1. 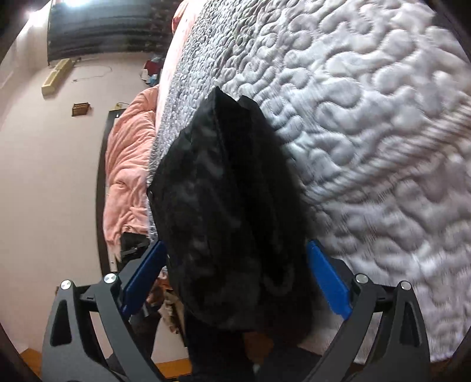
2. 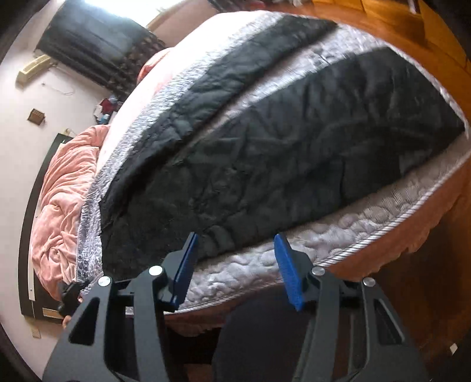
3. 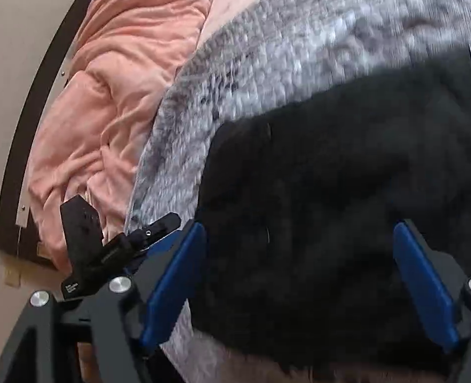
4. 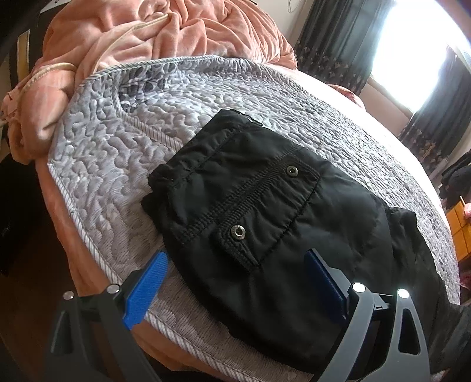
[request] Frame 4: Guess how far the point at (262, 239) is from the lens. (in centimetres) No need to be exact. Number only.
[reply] 13
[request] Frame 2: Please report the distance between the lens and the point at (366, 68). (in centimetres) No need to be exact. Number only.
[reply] 18
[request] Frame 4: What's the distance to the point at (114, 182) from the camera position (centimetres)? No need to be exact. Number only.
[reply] 17
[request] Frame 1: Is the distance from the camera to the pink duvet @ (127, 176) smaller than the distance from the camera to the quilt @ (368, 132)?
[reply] no
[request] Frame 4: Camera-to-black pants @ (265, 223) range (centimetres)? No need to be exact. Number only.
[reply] 14
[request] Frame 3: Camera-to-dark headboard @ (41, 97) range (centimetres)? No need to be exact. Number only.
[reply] 117
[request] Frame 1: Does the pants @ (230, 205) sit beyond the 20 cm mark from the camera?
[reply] no
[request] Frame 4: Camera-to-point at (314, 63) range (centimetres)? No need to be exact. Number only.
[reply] 209
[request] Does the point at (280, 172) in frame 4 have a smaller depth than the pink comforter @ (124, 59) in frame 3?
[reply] yes
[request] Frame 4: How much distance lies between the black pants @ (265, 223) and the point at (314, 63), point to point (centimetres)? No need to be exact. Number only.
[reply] 320
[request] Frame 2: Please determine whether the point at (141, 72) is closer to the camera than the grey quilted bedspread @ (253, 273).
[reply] no
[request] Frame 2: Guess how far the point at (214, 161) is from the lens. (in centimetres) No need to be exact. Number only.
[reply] 29
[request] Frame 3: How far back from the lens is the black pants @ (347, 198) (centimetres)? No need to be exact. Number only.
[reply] 18
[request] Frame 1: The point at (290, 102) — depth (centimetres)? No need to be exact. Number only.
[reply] 12
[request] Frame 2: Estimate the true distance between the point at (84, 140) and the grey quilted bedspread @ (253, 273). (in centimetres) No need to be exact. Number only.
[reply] 167
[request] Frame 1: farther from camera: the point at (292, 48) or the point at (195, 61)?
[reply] point at (195, 61)
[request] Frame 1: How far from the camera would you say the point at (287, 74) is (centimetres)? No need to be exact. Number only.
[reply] 12
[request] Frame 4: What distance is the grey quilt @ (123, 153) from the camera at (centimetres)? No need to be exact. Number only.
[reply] 20
